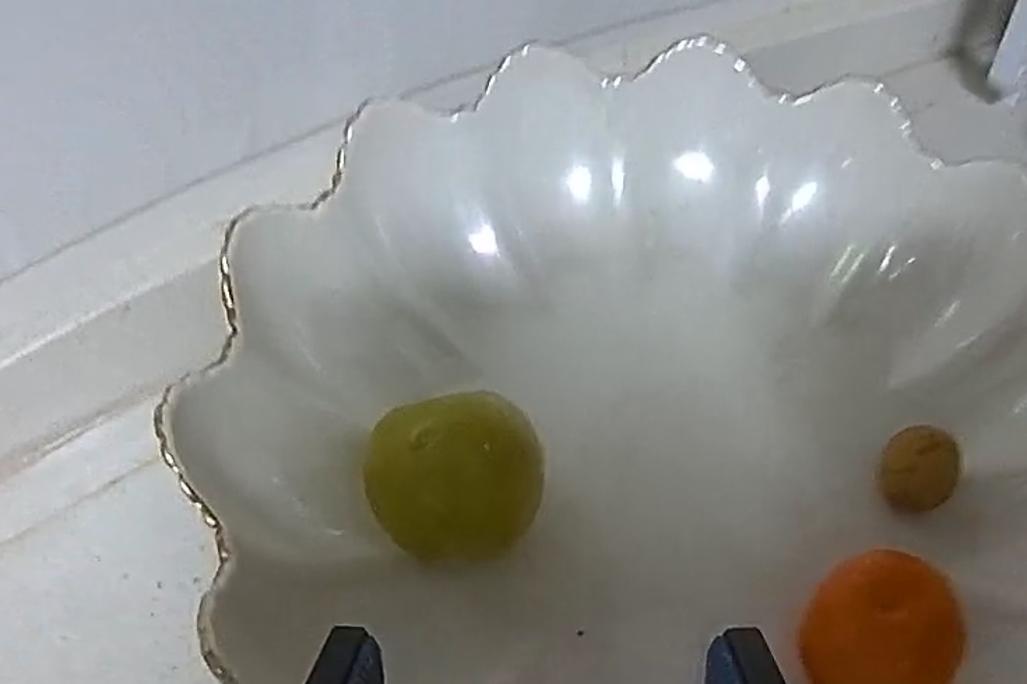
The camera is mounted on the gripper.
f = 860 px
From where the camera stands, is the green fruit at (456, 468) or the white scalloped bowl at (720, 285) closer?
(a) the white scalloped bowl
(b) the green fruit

b

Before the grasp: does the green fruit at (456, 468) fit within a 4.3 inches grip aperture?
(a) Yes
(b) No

a

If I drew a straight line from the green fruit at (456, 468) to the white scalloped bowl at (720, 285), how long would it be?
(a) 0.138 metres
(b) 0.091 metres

a

